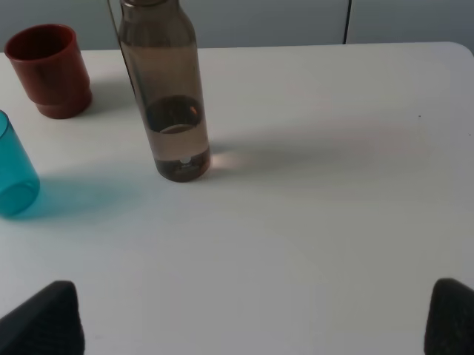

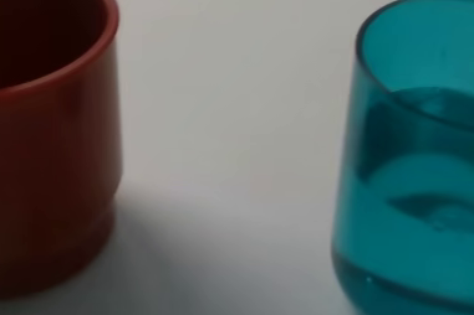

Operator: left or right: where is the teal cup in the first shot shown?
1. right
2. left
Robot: 2
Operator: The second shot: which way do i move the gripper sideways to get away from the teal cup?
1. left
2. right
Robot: 1
